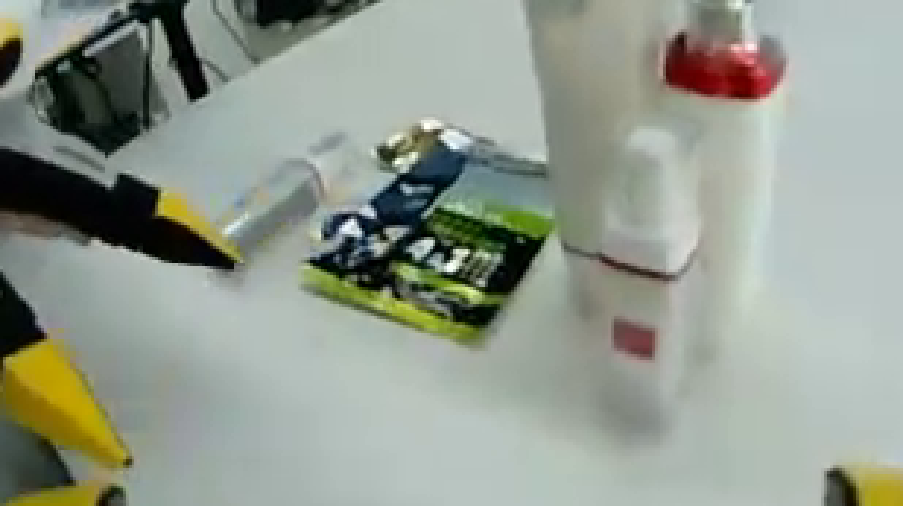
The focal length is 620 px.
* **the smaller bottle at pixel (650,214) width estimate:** 3.0 centimetres
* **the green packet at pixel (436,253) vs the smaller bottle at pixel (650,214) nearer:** the smaller bottle
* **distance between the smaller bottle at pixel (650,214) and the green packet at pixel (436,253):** 17.1 centimetres
